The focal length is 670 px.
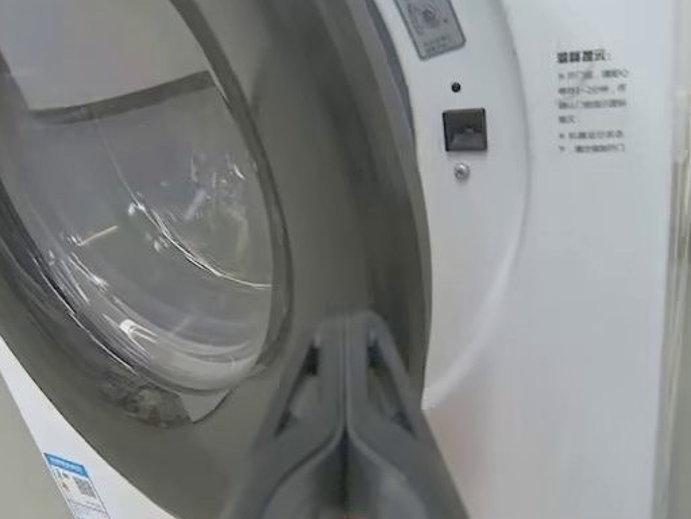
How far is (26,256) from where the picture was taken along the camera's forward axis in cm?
53.1

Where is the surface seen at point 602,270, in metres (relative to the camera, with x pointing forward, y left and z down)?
(0.339, -0.128, 0.006)

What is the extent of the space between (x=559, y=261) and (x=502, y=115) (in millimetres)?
80

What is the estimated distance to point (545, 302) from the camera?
36.0cm

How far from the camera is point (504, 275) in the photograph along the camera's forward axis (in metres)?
0.374

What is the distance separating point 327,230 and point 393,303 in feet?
0.119

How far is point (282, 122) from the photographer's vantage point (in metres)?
0.236

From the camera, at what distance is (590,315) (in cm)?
35.2

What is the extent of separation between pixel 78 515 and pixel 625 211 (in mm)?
717

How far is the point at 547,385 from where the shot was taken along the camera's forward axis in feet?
1.258

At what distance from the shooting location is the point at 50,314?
0.533 metres

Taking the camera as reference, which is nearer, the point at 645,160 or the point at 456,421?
the point at 645,160

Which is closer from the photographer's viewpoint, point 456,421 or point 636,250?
point 636,250

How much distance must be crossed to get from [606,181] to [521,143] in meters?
0.047

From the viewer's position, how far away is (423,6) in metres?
0.340

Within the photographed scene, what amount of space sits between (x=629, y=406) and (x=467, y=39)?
21.4cm

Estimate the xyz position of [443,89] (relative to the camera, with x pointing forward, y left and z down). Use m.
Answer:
(0.355, -0.050, -0.089)

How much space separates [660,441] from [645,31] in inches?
8.74

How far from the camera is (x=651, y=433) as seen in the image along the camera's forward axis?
0.369 meters

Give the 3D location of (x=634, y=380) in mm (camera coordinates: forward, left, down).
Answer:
(358, -153, 65)
